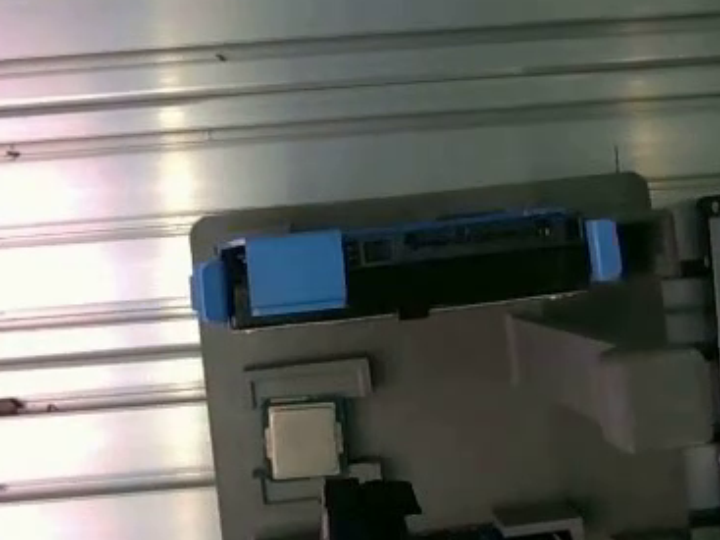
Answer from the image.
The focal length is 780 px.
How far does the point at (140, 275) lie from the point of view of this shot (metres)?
~0.363 m
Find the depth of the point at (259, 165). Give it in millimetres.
~366 mm
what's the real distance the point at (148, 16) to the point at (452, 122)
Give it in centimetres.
~15.5 cm
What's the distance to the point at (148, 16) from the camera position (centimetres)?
~36.0 cm
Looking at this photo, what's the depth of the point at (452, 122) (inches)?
~14.8 in
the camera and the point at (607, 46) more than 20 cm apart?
yes
